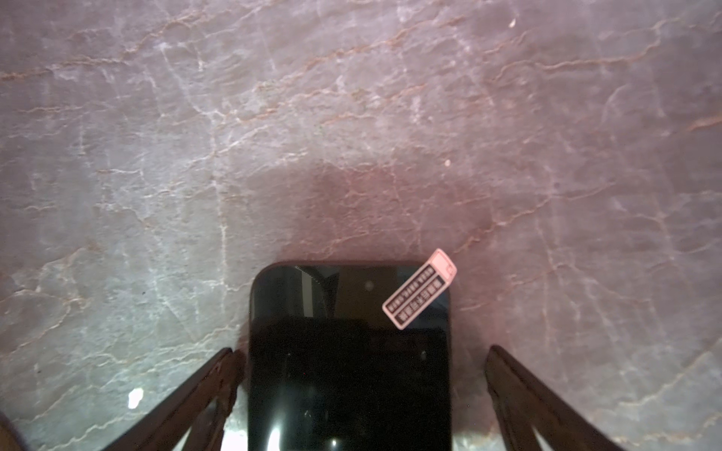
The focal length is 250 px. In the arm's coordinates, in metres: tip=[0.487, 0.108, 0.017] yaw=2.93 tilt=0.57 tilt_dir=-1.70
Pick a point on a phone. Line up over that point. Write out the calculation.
Phone: at (349, 379)
Where the gripper would land: (353, 363)
Gap right in the image ≈ -0.002 m
Gap up in the image ≈ -0.002 m
Image right, in the arm's axes = (cos(yaw), sin(yaw)) = (cos(2.93), sin(2.93)) = (-0.978, 0.210)
Image up, in the arm's axes = (-sin(yaw), cos(yaw)) = (-0.210, -0.978)
Move = gap right * image right + gap up * image up = -0.002 * (-0.978, 0.210) + (-0.002) * (-0.210, -0.978) = (0.002, 0.002) m
Target = tip + move = (0.487, 0.108) + (0.002, 0.002) = (0.489, 0.110) m
Distance to move = sqrt(0.002^2 + 0.002^2) = 0.003 m
Lined up before the move (within 0.02 m)? 0.003 < 0.02, so yes
